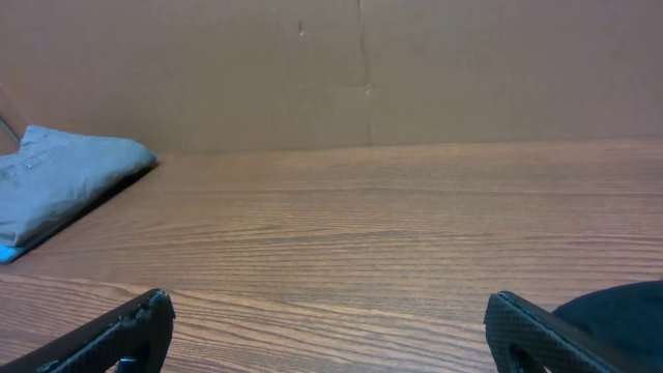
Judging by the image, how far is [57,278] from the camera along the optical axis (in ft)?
1.372

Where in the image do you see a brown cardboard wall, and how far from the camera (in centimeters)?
(363,73), 56.9 centimeters

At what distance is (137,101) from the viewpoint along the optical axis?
2.293 feet

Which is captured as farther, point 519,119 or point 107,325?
point 519,119

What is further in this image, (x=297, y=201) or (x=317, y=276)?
(x=297, y=201)

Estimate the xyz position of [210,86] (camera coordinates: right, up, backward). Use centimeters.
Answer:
(-22.6, 18.9, -64.4)

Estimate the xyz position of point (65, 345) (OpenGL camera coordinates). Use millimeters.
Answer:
(-49, -30, -62)

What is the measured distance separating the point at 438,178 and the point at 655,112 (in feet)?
1.121

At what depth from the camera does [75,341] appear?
0.206 ft

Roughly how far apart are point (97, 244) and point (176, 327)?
0.793 ft

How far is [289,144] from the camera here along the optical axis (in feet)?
2.202

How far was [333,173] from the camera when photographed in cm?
56.0

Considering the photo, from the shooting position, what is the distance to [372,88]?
0.578 metres

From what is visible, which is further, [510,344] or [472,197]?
[472,197]

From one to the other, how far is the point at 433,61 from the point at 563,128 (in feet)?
0.781

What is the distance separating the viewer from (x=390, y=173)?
53.1cm

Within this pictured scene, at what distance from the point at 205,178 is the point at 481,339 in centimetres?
51.1

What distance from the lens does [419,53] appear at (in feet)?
1.751
